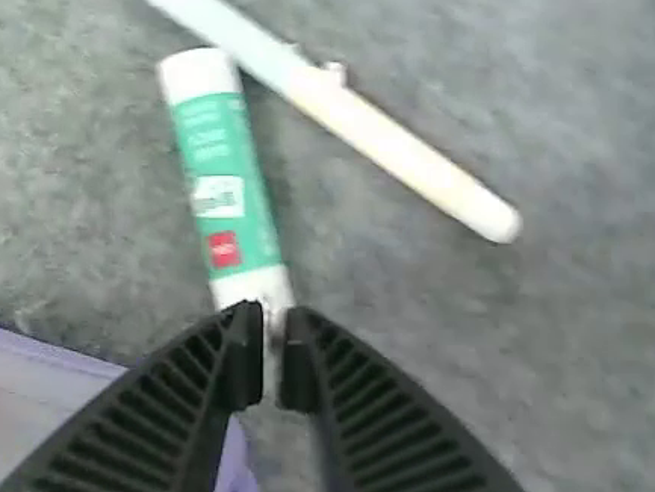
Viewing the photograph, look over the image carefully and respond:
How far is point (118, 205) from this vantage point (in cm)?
18.9

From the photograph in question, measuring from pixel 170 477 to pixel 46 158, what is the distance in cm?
12.8

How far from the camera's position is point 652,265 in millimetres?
191

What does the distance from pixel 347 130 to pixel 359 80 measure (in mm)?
15

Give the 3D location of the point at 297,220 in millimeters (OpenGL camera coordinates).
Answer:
(-8, 7, -190)

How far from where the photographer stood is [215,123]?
0.612ft

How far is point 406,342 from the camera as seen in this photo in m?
0.189

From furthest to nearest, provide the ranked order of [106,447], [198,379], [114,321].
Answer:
[114,321], [198,379], [106,447]

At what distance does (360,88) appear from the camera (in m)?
0.192

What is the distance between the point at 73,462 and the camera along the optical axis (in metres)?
0.087

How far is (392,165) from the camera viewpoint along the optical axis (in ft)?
0.622

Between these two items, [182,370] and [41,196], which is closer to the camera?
[182,370]

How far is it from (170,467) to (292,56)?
13.0 centimetres

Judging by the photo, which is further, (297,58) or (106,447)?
(297,58)

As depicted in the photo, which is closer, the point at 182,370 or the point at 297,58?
the point at 182,370

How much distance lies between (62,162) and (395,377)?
12.5 cm

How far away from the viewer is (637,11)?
19.4cm

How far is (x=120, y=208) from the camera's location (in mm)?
189

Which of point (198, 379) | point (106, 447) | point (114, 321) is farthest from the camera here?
point (114, 321)

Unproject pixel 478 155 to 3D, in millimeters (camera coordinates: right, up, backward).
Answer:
(43, 26, -191)

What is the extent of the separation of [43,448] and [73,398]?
0.099 meters

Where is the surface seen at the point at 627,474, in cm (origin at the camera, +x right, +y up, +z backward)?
(8.1, -6.1, -18.9)

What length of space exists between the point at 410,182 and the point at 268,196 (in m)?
0.040
